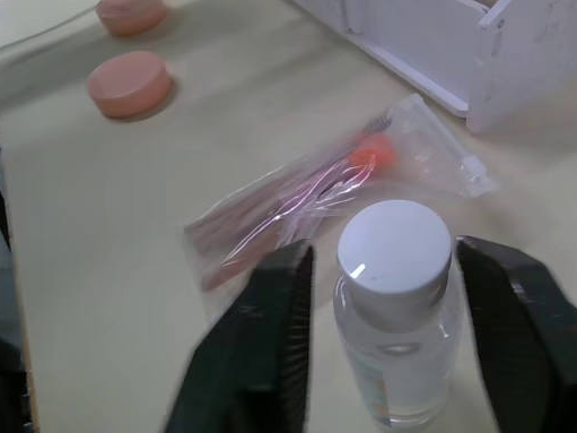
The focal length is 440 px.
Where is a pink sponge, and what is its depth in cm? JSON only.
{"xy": [129, 85], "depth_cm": 31.2}
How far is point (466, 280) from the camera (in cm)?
9.6
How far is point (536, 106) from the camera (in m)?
0.272
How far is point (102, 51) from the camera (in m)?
0.372
